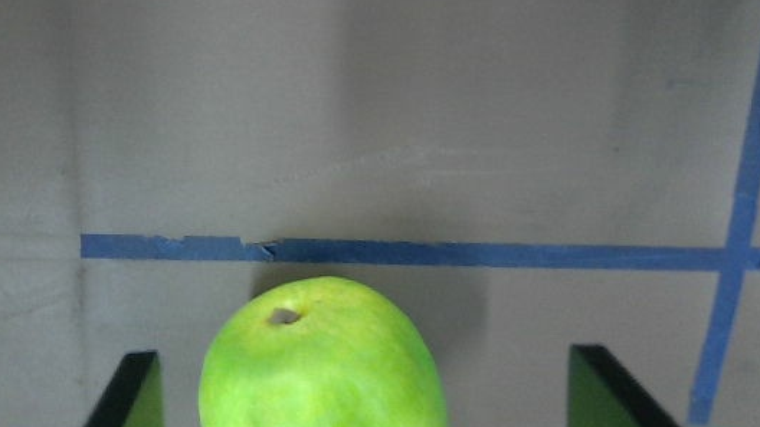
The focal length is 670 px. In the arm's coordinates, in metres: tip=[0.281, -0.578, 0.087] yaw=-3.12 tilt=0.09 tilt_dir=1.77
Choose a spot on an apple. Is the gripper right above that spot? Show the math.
Apple: at (318, 377)
Where the gripper would land: (339, 228)
Offset right in the image ≈ -0.010 m
Offset up in the image ≈ -0.025 m
Image right, in the arm's axes = (cos(yaw), sin(yaw)) = (cos(-3.12), sin(-3.12)) = (-1.000, -0.022)
Image up, in the arm's axes = (-sin(yaw), cos(yaw)) = (0.022, -1.000)
Move = offset right · image right + offset up · image up = -0.010 · (-1.000, -0.022) + (-0.025) · (0.022, -1.000) = (0.009, 0.025) m
Goal = tip + move = (0.281, -0.578) + (0.009, 0.025) = (0.290, -0.553) m
Length of the move = √(0.009² + 0.025²) = 0.027 m
Lined up (within 0.02 m)? 0.027 ≥ 0.02, so no
